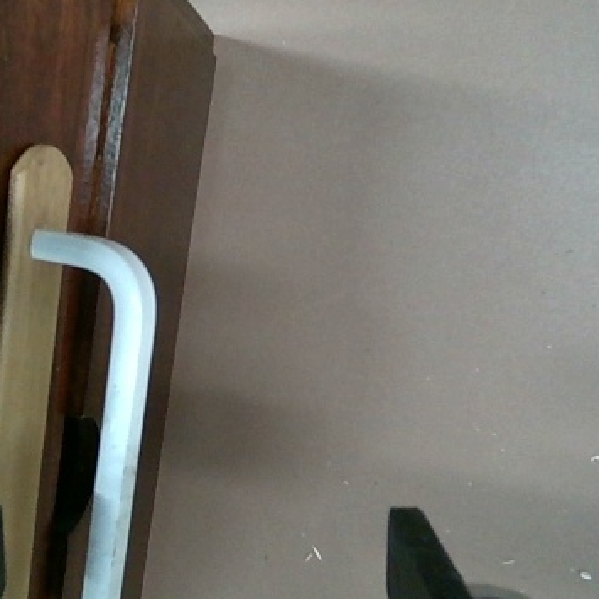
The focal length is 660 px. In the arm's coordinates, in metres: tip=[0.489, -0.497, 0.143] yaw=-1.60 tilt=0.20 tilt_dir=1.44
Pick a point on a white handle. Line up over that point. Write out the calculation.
White handle: at (93, 253)
Going straight down, the gripper lands at: (278, 402)
Offset right in the image ~ -0.023 m
Offset up in the image ~ 0.072 m
Image right, in the arm's axes = (cos(yaw), sin(yaw)) = (cos(-1.60), sin(-1.60)) = (-0.029, -1.000)
Image up, in the arm's axes = (-sin(yaw), cos(yaw)) = (1.000, -0.029)
Move = offset right * image right + offset up * image up = -0.023 * (-0.029, -1.000) + 0.072 * (1.000, -0.029) = (0.073, 0.021) m
Goal = tip + move = (0.489, -0.497) + (0.073, 0.021) = (0.562, -0.476) m
Length of the move = sqrt(0.073**2 + 0.021**2) = 0.076 m
Already lined up (within 0.02 m)? 0.076 >= 0.02, so no
